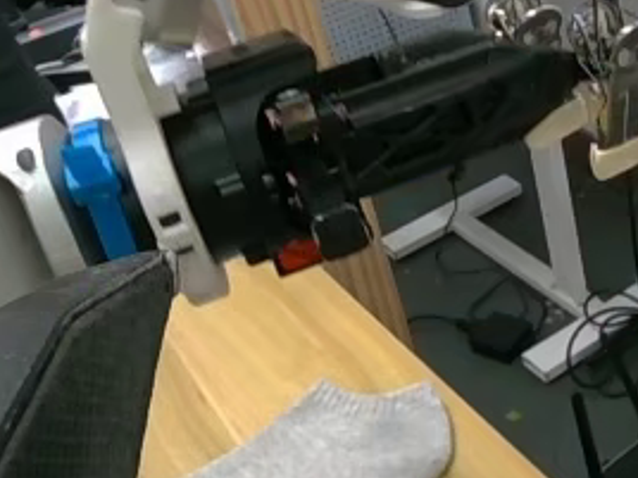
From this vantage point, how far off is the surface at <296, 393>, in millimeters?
roughly 512 mm
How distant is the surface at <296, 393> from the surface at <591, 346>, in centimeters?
roughly 86.6 cm
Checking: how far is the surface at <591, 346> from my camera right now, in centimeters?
roughly 128.1 cm
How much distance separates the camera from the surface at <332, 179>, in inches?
roughly 9.6 in
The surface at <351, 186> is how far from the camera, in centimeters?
roughly 24.6 cm
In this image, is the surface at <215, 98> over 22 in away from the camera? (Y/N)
N
